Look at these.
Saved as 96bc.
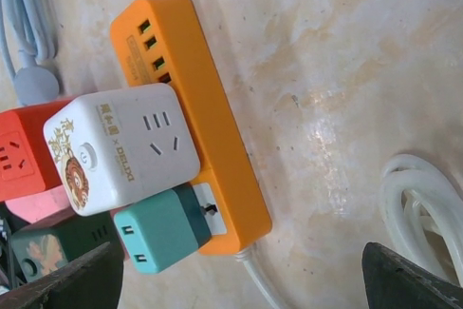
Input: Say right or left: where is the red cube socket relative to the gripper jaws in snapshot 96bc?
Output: left
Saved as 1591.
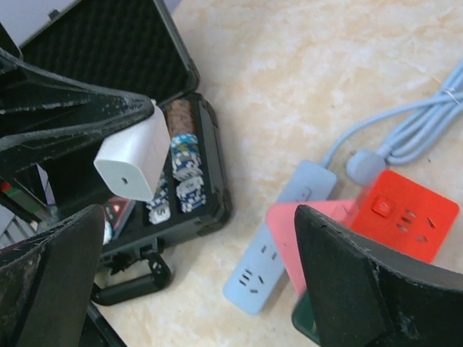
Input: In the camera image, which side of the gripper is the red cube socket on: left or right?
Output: right
